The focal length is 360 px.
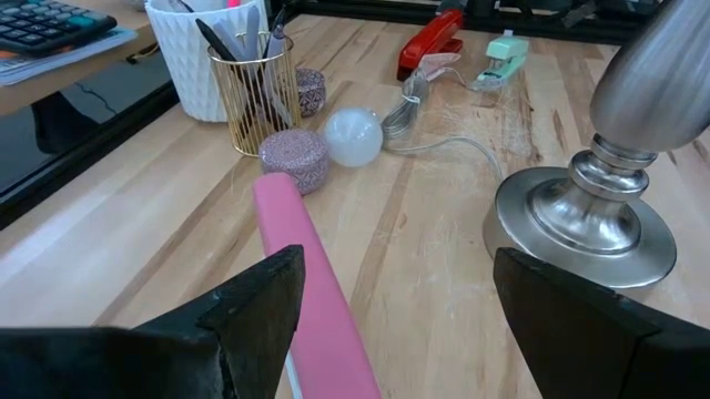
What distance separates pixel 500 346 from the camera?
0.236 meters

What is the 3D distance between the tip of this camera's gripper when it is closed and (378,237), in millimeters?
195

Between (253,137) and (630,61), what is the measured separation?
0.320 meters

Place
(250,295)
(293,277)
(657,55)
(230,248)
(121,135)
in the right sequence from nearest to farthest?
(250,295) → (293,277) → (657,55) → (230,248) → (121,135)

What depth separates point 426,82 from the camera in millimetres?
463

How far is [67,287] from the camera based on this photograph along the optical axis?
0.266m

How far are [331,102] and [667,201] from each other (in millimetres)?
380

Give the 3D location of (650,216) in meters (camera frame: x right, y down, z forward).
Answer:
(0.221, 0.011, 0.268)

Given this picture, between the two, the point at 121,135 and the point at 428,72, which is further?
the point at 428,72

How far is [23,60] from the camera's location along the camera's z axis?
369 millimetres

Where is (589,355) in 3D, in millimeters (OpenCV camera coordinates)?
(43, 28, 66)

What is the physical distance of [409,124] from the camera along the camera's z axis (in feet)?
1.405

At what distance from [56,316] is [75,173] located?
0.173 meters

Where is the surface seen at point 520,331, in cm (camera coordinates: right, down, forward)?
(4.0, 3.2, 8.9)

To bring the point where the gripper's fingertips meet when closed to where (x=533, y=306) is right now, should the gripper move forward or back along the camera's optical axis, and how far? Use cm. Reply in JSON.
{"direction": "back", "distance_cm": 2.7}

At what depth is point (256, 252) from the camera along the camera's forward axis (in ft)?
0.957

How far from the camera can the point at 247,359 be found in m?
0.069

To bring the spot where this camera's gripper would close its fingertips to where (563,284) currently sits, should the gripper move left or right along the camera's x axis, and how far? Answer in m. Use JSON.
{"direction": "right", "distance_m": 0.034}

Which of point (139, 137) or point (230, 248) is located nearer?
point (230, 248)

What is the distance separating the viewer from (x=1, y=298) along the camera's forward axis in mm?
259

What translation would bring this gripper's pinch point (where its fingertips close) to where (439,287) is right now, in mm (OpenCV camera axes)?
(51, 45, 160)

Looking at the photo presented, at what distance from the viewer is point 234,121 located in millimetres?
373

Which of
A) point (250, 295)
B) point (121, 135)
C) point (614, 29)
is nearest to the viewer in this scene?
point (250, 295)

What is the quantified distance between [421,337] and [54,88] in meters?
0.440

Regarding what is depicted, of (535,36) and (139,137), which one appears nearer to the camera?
(139,137)

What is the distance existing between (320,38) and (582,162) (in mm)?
542

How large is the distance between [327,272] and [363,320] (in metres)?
0.071
